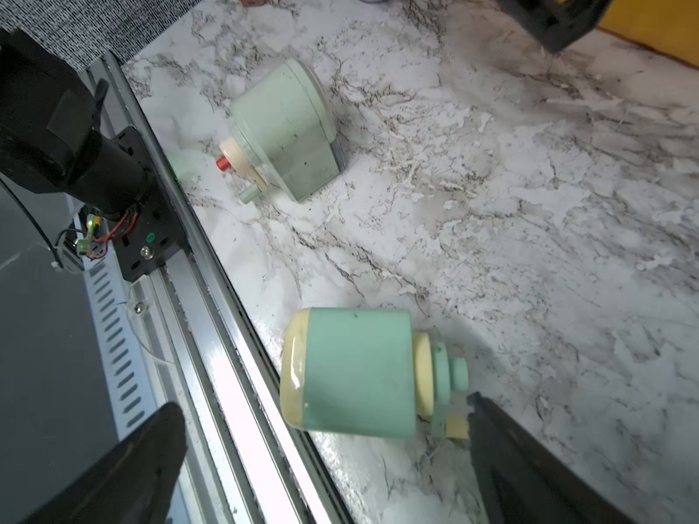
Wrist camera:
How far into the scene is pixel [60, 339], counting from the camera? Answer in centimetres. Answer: 28.0 cm
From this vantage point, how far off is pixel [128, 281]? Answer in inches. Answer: 11.2 in
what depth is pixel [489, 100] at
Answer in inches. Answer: 10.6 in
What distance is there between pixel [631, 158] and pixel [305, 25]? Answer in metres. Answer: 0.367 m
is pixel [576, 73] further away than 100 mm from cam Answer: Yes
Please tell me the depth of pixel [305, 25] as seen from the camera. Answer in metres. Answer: 0.370 m
